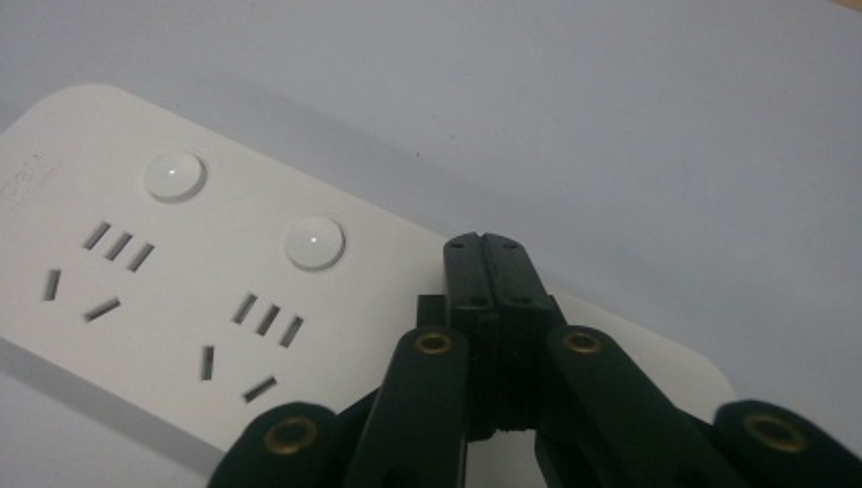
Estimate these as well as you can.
the round button located at (175, 177) to the power strip located at (214, 283) straight line:
3 cm
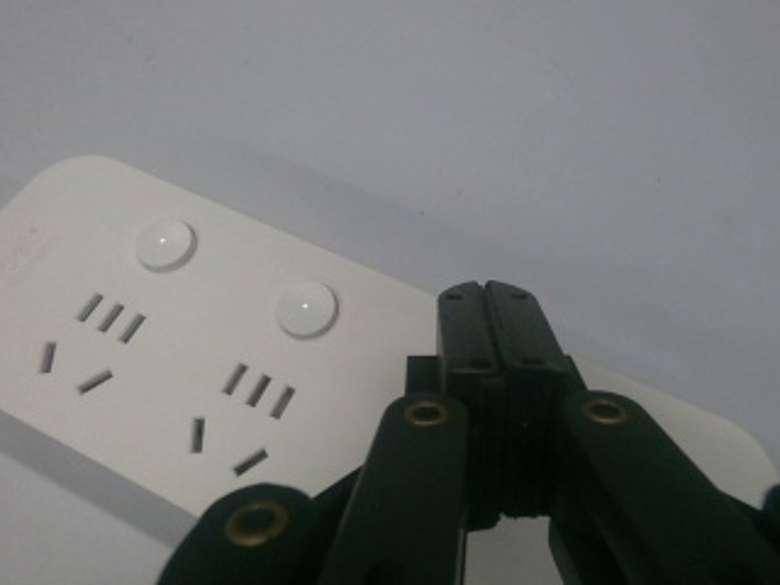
the power strip located at (179, 337) to the round button located at (308, 308) straight line:
3 cm
